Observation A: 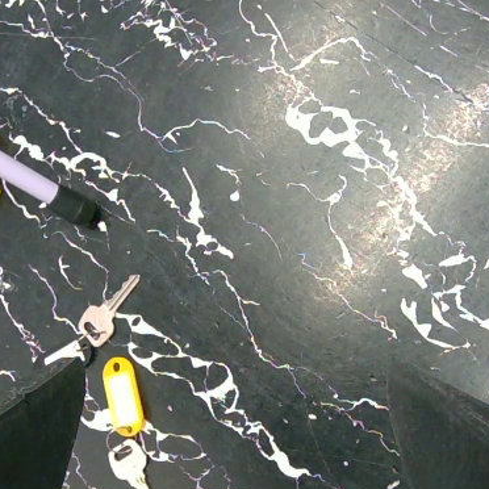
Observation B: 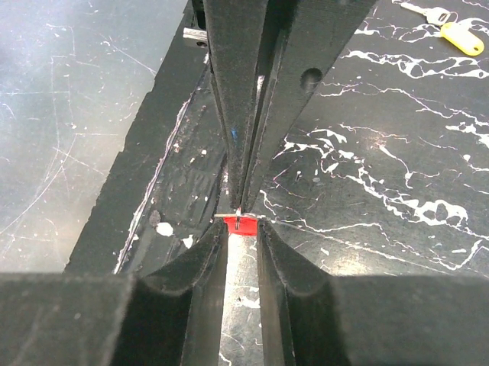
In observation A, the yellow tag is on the left.
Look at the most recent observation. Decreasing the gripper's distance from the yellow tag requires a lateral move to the right.
